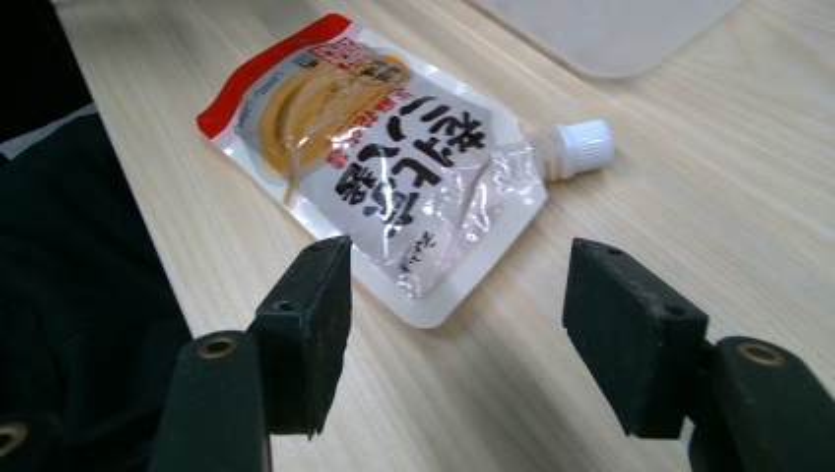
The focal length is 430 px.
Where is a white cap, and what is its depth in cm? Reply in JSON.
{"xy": [587, 136], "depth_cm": 15.6}
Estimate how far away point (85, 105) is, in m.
1.021
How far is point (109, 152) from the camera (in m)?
0.294
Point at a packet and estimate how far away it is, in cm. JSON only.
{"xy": [392, 158], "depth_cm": 15.8}
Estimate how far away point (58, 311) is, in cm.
23.3
